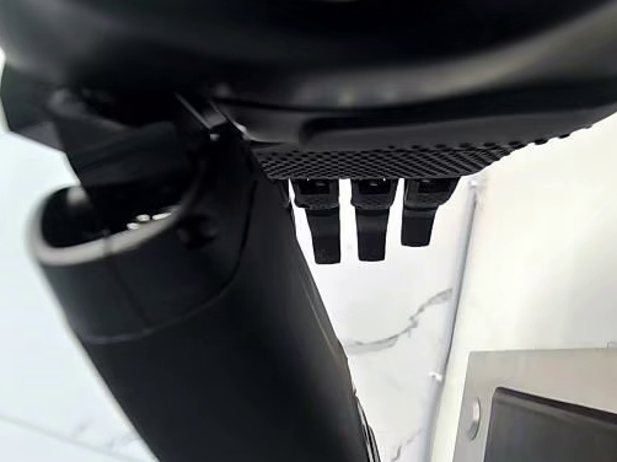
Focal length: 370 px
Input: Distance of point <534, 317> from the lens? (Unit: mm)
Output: The depth is 310 millimeters.
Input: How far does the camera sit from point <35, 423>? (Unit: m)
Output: It's 0.405 meters away.
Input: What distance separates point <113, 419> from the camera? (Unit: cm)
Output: Its depth is about 40.7 centimeters.
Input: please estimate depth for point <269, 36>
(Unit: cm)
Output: I'd say 4.8 centimeters.
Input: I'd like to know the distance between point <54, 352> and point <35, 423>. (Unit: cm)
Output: The distance is about 7.2 centimeters.
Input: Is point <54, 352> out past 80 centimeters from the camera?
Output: No
